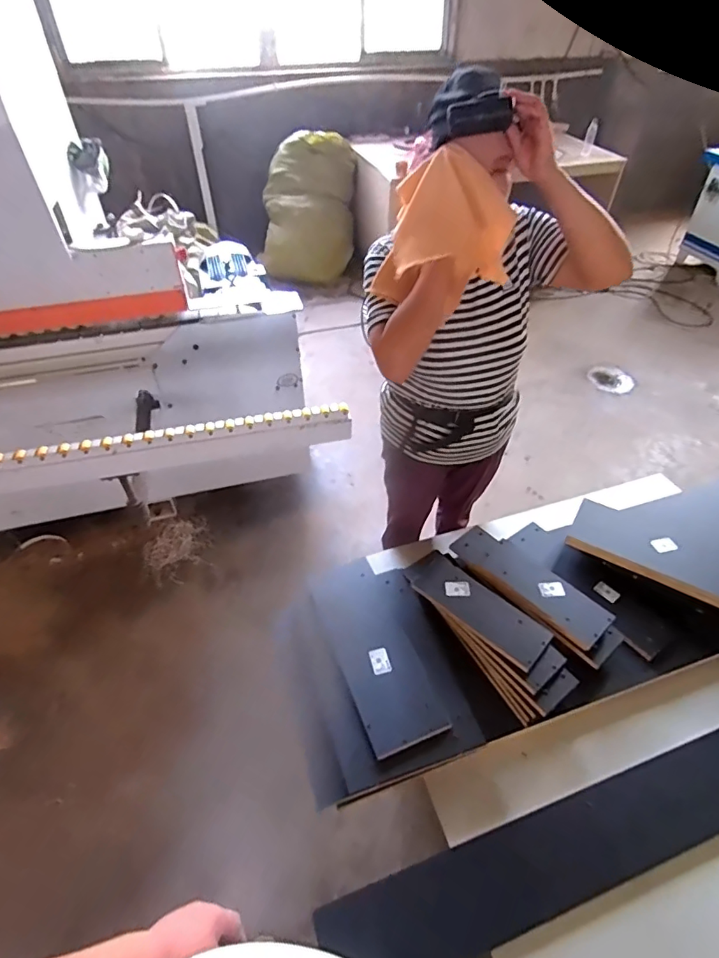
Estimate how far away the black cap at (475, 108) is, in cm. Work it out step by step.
Edges: (426, 124), (512, 103)
True size: about 15.7 cm
Size in the image = sqrt((512 - 426)^2 + (124 - 103)^2) = 89 px
Focal length: about 500 px
Distance from the camera = focal length * true size / size in the image = 500 * 15.7 / 89 = 88.2 cm
